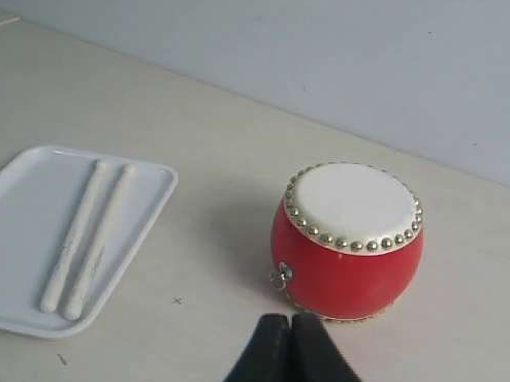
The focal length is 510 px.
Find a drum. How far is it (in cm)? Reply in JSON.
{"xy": [346, 260], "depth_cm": 40.5}
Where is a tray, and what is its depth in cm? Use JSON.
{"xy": [8, 221], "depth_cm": 52.9}
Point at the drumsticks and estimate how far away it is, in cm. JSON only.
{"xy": [97, 241], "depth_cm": 51.1}
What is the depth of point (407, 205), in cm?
42.7
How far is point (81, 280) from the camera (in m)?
0.472
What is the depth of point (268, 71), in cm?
71.5
